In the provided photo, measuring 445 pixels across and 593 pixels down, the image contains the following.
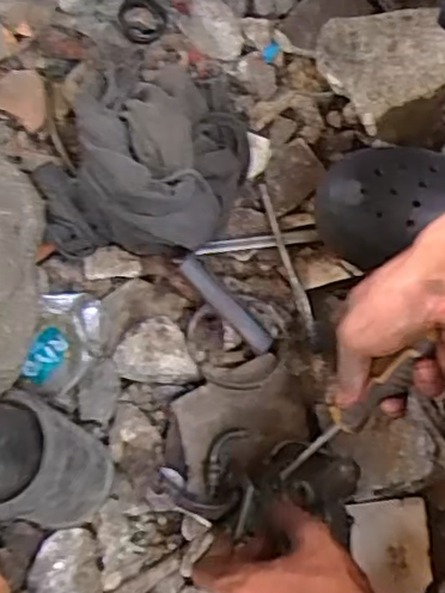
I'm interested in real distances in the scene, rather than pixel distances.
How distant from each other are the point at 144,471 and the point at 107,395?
0.242 feet

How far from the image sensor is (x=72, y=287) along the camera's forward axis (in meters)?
0.611

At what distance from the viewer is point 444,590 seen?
0.553m

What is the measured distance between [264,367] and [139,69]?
0.307m

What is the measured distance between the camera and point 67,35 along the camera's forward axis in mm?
673

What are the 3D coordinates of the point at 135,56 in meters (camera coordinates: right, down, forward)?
(-0.085, -0.233, 0.647)

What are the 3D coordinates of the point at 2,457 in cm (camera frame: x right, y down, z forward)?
(-13.5, 9.8, 43.8)

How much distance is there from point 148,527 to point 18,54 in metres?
0.462

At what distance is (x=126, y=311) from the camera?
61.1 centimetres

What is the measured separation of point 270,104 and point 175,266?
0.651ft

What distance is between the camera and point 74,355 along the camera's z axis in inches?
22.93

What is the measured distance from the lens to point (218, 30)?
678 mm

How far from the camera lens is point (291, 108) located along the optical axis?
0.671 metres

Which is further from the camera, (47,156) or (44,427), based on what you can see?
(47,156)

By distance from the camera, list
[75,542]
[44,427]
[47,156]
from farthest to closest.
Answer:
[47,156] > [75,542] > [44,427]

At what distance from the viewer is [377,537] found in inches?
22.02

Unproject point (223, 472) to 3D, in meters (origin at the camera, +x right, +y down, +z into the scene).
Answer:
(0.000, 0.135, 0.551)

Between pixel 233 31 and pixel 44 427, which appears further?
pixel 233 31

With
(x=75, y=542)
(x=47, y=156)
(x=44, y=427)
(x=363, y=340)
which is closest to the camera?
(x=363, y=340)

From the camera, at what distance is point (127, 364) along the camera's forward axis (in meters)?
0.587

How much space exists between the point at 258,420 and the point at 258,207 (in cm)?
19.9

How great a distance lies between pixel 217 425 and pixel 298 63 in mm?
361

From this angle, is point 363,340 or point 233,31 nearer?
point 363,340
